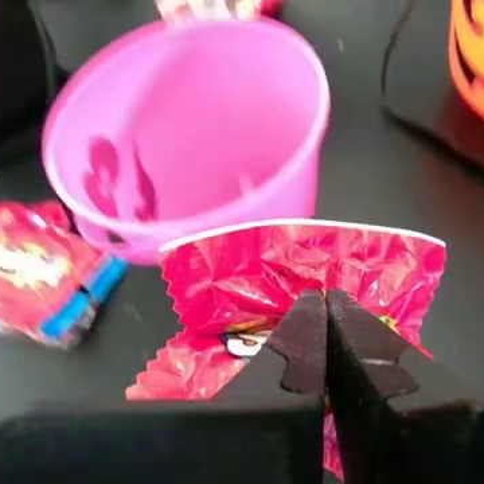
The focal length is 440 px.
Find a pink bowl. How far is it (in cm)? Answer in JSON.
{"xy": [184, 129], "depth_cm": 29.9}
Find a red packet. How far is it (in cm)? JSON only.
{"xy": [242, 268], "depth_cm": 12.8}
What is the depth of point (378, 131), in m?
0.341
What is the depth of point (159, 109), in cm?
28.2
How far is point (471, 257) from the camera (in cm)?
27.9
